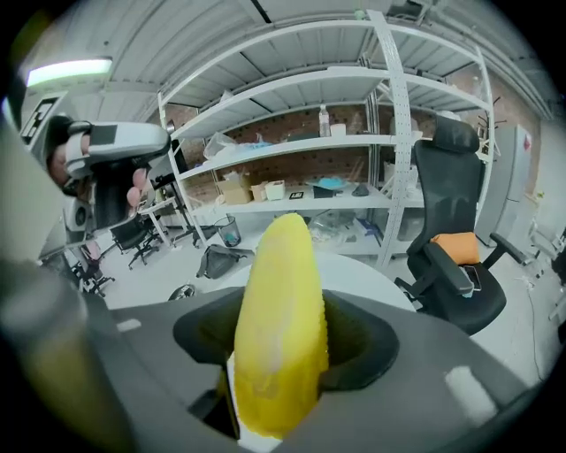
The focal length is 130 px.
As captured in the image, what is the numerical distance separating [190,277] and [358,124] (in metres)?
2.38

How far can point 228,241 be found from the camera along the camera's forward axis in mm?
1318

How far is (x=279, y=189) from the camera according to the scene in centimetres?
102.9

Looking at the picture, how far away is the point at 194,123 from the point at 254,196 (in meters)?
0.82

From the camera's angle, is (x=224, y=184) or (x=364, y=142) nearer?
(x=364, y=142)

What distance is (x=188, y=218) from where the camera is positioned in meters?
2.17

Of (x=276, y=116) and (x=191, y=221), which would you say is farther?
(x=191, y=221)

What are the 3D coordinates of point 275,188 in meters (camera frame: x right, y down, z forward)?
(-0.069, -0.283, 1.023)

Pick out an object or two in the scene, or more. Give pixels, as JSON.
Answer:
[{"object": "corn cob", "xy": [278, 319]}]

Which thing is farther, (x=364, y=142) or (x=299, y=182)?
(x=299, y=182)

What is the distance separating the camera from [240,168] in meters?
1.60

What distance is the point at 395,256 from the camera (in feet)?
3.31

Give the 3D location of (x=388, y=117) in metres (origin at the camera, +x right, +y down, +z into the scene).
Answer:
(0.978, -1.002, 0.851)

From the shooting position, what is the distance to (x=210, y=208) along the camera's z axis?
128.6 centimetres

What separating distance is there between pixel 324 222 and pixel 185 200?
1503 mm

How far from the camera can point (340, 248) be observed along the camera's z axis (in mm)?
1045

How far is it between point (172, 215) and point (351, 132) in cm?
347.5

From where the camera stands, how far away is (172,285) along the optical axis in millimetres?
1167
